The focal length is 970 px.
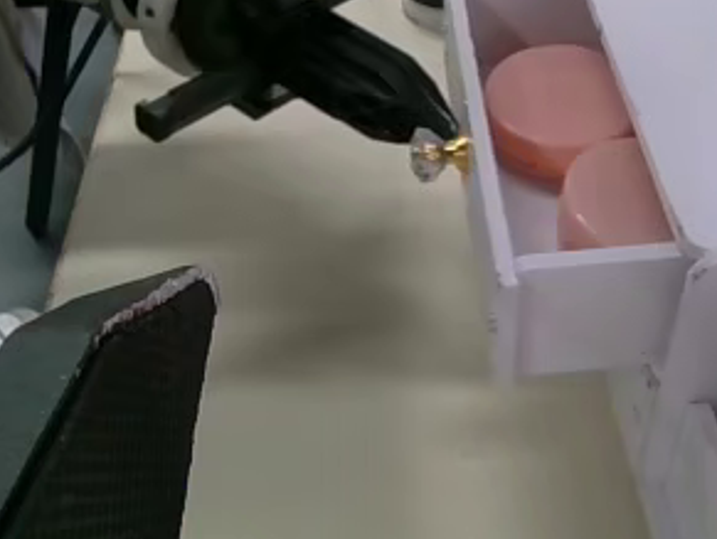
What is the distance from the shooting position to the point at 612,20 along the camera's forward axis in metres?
0.295

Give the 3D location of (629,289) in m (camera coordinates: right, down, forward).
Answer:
(0.072, 0.005, 0.249)

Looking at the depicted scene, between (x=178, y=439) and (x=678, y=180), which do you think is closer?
(x=178, y=439)

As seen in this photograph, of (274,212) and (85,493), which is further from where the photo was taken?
(274,212)

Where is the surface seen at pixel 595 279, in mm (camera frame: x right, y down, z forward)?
(62, 3, 247)

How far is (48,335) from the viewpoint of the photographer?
7.7cm

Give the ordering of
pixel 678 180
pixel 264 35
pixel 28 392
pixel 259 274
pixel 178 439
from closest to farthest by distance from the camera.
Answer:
pixel 28 392, pixel 178 439, pixel 678 180, pixel 264 35, pixel 259 274

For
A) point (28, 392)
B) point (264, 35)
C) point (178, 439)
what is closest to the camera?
point (28, 392)

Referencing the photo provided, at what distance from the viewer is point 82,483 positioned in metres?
0.072

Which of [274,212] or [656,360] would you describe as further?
[274,212]

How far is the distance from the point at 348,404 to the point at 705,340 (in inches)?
5.67

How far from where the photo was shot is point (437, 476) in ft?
1.093

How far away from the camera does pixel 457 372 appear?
0.359m

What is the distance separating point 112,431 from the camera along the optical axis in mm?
77

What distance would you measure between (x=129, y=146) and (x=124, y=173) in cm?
1.8

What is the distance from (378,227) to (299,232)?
1.31 inches

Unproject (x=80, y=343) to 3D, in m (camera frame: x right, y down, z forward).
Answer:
(-0.021, 0.006, 0.076)

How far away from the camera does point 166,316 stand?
0.091 metres

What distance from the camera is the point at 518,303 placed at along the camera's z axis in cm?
25.2

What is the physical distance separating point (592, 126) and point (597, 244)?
2.05 inches

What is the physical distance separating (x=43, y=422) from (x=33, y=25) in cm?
129.6

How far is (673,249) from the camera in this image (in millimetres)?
241

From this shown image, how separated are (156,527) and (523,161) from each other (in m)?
0.245
